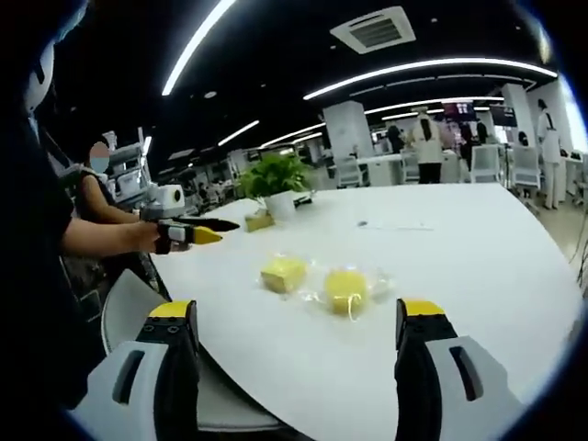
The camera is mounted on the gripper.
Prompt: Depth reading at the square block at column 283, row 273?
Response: 404 millimetres

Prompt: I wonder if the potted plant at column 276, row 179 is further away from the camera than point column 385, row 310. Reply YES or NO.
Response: YES

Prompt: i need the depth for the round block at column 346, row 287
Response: 318 millimetres

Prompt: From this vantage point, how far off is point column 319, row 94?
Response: 3708 millimetres

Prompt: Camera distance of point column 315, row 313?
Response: 320 millimetres

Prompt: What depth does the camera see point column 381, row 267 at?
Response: 393 millimetres

